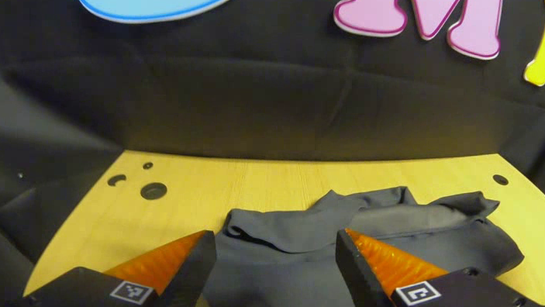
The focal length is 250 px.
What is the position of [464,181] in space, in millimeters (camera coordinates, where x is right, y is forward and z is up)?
(472, 477, -97)

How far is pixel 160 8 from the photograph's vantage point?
0.251m

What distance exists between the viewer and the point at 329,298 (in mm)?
270

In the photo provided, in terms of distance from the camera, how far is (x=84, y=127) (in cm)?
42.7

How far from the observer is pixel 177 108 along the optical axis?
40.7cm

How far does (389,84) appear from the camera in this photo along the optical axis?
14.85 inches

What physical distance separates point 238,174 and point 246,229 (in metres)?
0.165

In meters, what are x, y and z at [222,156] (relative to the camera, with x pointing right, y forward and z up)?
(-0.107, 0.518, -0.008)

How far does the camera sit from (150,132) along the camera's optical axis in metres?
0.461

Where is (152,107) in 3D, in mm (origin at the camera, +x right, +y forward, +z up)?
(-218, 404, 89)

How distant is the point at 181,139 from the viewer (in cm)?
47.8

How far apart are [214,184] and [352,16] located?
0.409m

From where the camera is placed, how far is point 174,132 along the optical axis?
460mm

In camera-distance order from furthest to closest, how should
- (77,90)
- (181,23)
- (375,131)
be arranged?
(375,131) → (77,90) → (181,23)

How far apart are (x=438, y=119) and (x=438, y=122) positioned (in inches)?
0.42

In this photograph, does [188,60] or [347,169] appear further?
[347,169]

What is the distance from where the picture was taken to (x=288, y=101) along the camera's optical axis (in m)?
0.403

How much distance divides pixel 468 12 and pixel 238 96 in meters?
0.443

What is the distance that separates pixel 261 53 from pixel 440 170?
0.523 metres

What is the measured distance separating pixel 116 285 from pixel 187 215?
0.341 metres

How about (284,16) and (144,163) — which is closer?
(284,16)

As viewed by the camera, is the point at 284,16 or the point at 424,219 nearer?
the point at 284,16

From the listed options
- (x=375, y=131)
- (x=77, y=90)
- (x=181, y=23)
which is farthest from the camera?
(x=375, y=131)
